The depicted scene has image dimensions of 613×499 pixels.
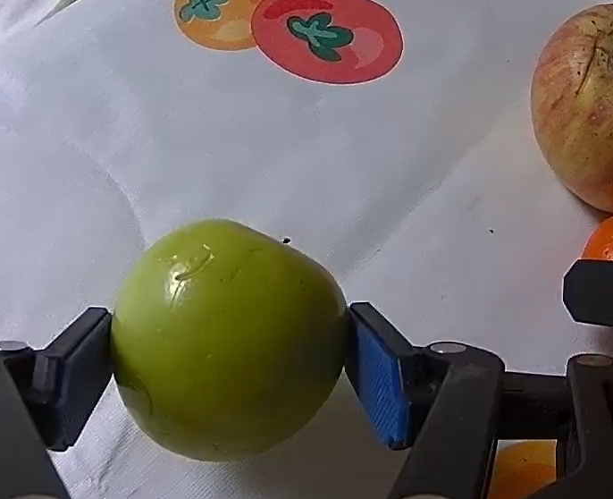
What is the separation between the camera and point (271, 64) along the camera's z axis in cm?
25.1

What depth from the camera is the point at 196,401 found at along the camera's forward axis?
0.418 ft

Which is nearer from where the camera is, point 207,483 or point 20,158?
point 207,483

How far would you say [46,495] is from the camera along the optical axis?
0.065 meters

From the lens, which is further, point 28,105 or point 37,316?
point 28,105

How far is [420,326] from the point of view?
202 millimetres

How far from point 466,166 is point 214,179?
0.293 ft

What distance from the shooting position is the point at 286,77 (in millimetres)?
248

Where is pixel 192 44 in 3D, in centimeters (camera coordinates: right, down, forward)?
(-4.5, -8.1, 25.3)

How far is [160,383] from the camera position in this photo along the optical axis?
0.420 ft

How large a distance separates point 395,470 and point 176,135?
0.134m

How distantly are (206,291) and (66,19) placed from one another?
183 mm

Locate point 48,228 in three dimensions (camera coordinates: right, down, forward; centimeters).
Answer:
(-8.3, -0.6, 20.5)

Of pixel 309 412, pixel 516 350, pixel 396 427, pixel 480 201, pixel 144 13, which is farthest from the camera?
pixel 144 13

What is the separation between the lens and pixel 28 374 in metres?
0.109

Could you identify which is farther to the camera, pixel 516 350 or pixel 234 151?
pixel 234 151

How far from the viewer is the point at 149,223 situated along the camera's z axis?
0.211 m

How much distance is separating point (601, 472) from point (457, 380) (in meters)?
0.031

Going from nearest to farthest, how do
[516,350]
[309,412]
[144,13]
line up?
[309,412], [516,350], [144,13]

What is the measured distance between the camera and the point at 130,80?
0.241m

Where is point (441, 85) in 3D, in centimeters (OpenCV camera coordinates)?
(5.4, -6.3, 25.3)

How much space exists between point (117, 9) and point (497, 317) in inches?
7.63

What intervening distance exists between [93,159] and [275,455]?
11.7cm
